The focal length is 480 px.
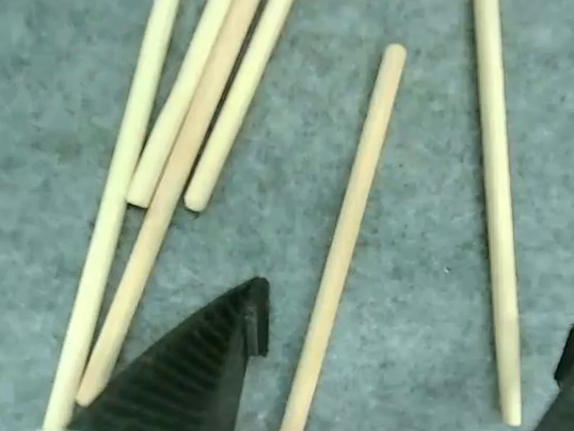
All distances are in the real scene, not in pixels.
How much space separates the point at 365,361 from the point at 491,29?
0.10 m

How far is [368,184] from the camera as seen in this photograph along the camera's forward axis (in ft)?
0.46

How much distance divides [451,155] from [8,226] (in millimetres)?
133

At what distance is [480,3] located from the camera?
0.14 metres

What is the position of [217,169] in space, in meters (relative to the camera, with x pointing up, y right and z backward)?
(0.013, -0.020, -0.139)

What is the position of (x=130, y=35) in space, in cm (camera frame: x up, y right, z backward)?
(5.3, -4.6, -14.2)

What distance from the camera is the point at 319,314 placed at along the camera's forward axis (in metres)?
0.14

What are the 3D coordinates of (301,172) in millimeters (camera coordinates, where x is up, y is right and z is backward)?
(13, 4, -144)

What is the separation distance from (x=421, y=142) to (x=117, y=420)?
0.11m

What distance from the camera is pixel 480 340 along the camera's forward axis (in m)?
0.15

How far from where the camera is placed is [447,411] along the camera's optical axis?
14.6 centimetres

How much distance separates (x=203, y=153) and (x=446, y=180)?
0.07 m

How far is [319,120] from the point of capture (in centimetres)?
14.4

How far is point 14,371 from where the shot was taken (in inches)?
5.60

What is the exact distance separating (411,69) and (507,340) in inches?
3.34

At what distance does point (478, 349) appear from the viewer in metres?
0.15

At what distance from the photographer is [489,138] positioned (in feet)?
0.47

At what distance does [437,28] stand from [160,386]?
125 millimetres
